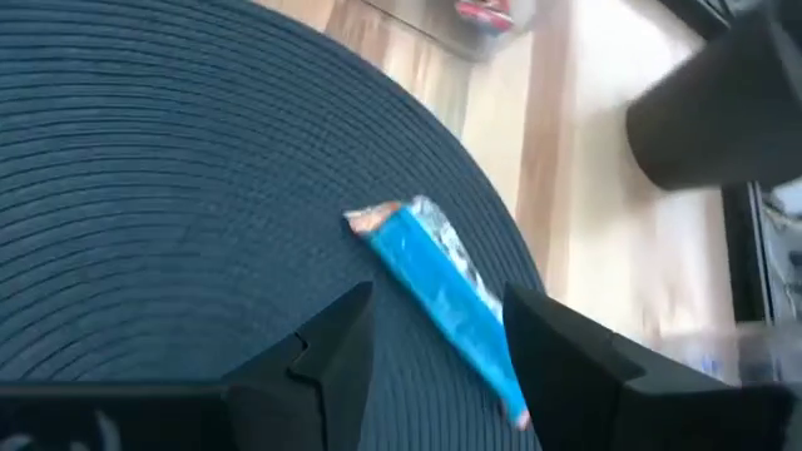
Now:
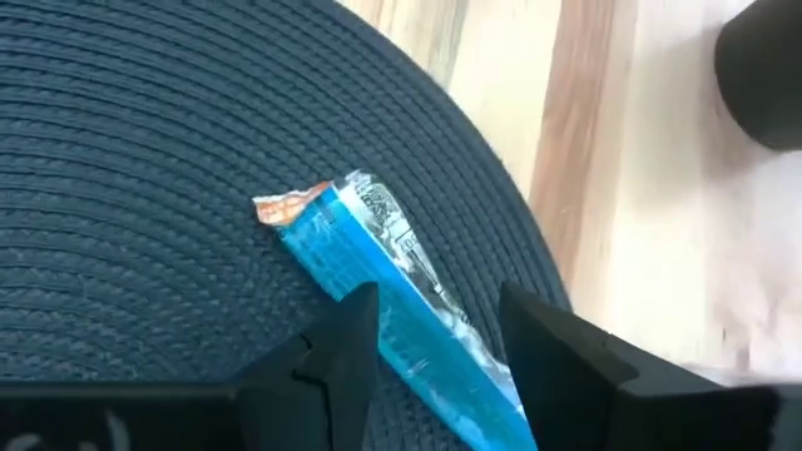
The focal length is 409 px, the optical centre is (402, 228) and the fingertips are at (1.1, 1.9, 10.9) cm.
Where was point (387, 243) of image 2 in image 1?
[444, 244]
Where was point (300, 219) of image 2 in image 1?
[382, 227]
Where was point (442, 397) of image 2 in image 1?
[472, 348]
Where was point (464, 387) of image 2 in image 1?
[487, 340]
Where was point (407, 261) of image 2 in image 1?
[453, 254]
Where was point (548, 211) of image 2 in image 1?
[528, 228]
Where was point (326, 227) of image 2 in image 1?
[401, 232]
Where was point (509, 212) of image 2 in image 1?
[504, 227]
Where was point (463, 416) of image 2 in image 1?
[490, 363]
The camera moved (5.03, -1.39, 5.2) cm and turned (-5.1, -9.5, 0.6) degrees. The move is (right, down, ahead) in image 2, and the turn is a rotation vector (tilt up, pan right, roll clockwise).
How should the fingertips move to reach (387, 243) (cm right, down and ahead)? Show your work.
In image 1: (444, 244)
Lens distortion: small
With the camera's turn undone = (444, 244) rotated by (5.1, 9.5, -0.6) degrees = (514, 207)
Disparity in x = 514 - 387 = 127 px
Pixels from centre = 514 - 402 = 112 px
Depth = (focal length * move right - pixels from centre * move ahead) / disparity = (409 * 5.03 - 112 * 5.2) / 127 = (2057.27 - 582.4) / 127 = 1474.87 / 127 = 11.6 cm
Right of the camera = (x - centre x) * depth / focal length = (387 - 402) * 11.6 / 409 = -0.4 cm
Down from the camera = (y - centre y) * depth / focal length = (243 - 228) * 11.6 / 409 = 0.4 cm
From the fingertips = (right, down, depth) - fingertips = (-0.4, 0.4, 11.6) - (1.1, 1.9, 10.9) = (-1.5, -1.5, 0.7) cm
Between the fingers? maybe
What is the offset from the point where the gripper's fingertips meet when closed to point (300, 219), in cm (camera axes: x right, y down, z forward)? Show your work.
In image 1: (382, 227)
Lens distortion: small
With the camera's turn undone = (382, 227) rotated by (5.1, 9.5, -0.6) degrees = (450, 190)
Disparity in x = 450 - 300 = 150 px
Pixels from centre = 450 - 402 = 48 px
Depth = (focal length * move right - pixels from centre * move ahead) / disparity = (409 * 5.03 - 48 * 5.2) / 150 = (2057.27 - 249.6) / 150 = 1807.67 / 150 = 12.1 cm
Right of the camera = (x - centre x) * depth / focal length = (300 - 402) * 12.1 / 409 = -3.0 cm
Down from the camera = (y - centre y) * depth / focal length = (219 - 228) * 12.1 / 409 = -0.3 cm
From the fingertips = (right, down, depth) - fingertips = (-3.0, -0.3, 12.1) - (1.1, 1.9, 10.9) = (-4.1, -2.2, 1.2) cm
Between the fingers? no
